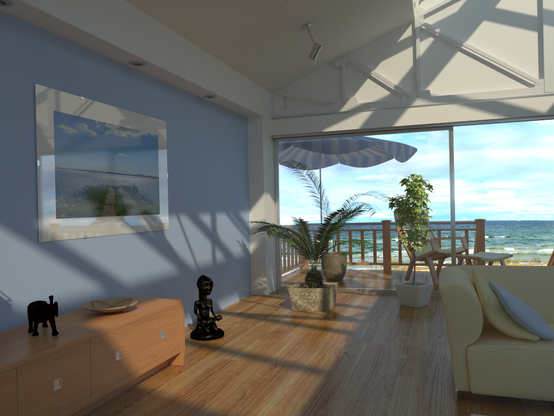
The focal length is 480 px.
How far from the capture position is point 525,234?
36.7 feet

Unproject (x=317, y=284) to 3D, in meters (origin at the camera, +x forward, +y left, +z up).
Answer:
(5.04, -0.43, -0.80)

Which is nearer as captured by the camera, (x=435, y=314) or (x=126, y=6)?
(x=126, y=6)

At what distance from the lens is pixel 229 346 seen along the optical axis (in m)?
3.77

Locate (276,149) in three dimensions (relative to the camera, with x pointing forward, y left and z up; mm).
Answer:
(6258, 4, 766)

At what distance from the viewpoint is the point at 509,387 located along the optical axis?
8.17 ft

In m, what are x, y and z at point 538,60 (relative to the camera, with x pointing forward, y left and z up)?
(5.25, -2.86, 1.61)

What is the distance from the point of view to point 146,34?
3591 millimetres

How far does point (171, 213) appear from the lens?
4.25 meters

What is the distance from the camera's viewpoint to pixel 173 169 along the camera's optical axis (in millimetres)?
4286

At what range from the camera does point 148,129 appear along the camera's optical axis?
12.9ft

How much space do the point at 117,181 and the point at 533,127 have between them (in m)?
10.5

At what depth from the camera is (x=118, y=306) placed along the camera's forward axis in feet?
10.0

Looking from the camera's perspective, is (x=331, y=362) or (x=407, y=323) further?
(x=407, y=323)

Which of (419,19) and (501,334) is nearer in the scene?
(501,334)

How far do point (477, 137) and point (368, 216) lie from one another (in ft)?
22.9

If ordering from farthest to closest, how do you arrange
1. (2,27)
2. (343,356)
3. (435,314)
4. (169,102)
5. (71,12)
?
(435,314) → (169,102) → (343,356) → (71,12) → (2,27)

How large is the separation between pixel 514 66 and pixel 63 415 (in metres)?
5.39

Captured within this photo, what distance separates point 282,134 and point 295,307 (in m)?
2.28

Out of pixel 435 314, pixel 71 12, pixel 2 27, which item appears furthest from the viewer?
pixel 435 314

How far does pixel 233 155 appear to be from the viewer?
5543mm

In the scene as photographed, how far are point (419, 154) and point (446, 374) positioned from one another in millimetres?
3182

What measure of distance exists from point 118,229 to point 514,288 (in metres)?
2.76
